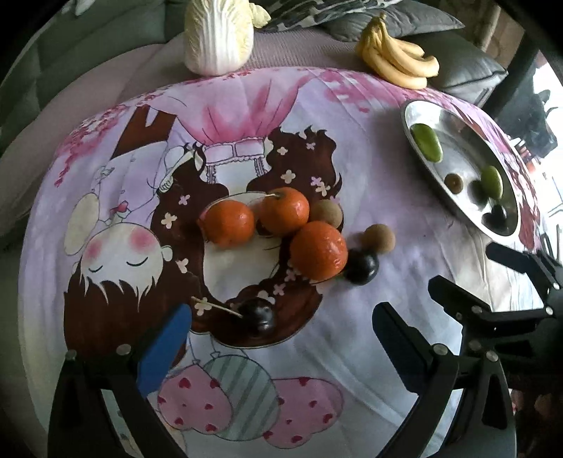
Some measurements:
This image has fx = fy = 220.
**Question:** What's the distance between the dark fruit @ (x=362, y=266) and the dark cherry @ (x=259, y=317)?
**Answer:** ~83 mm.

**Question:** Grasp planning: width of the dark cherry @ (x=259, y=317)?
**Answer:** ~23 mm.

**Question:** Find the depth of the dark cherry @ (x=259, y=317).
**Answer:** ~138 mm.

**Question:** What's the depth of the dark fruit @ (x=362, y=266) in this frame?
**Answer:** ~151 mm.

